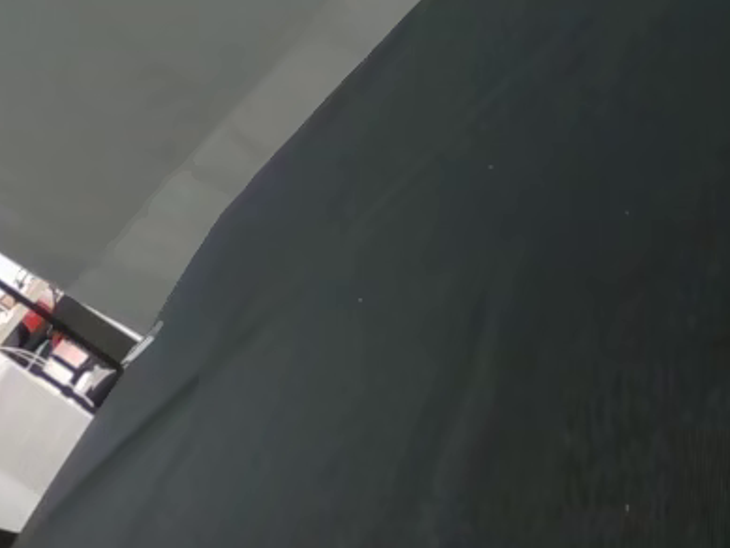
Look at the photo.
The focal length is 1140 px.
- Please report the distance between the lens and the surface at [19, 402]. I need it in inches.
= 103.4
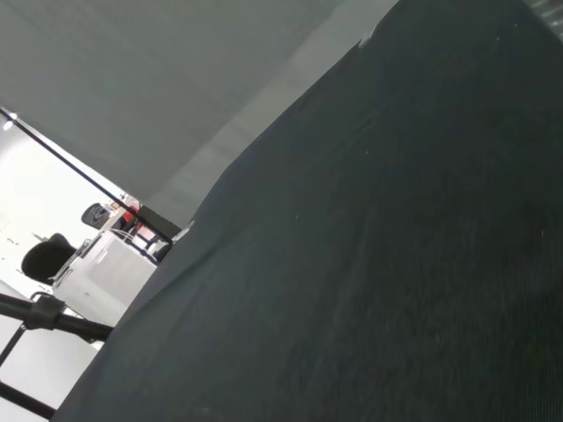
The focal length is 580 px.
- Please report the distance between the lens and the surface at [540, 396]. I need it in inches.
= 5.1
